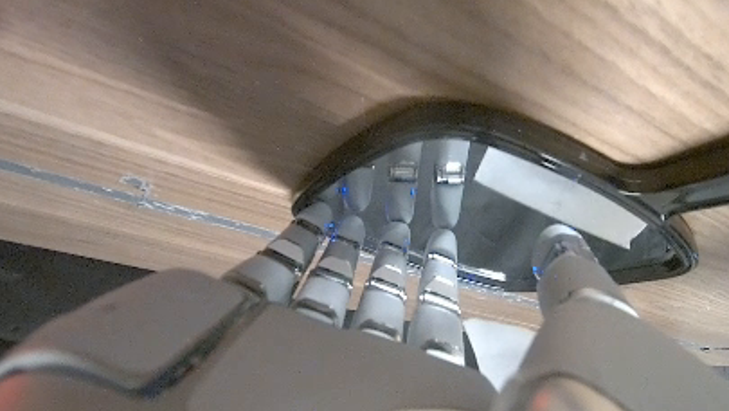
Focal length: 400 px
Depth comparison between the spot at (144, 45) and the spot at (506, 56): which is farther?

The spot at (144, 45)

Does the spot at (276, 347) or the spot at (422, 154) sit farther from the camera?

The spot at (422, 154)

Next: the spot at (135, 94) or the spot at (593, 89), which is closer to the camera?

The spot at (593, 89)

Guess how far the spot at (614, 26) is from the lens.

8.6 cm

how far is the spot at (276, 347) from the spot at (506, 56) in real life

8.2 cm

Between the spot at (422, 154) and the spot at (144, 45), what's the distance?

8.3 cm

Please estimate how far the spot at (614, 26) lies from the spot at (135, 94).

14.6 cm

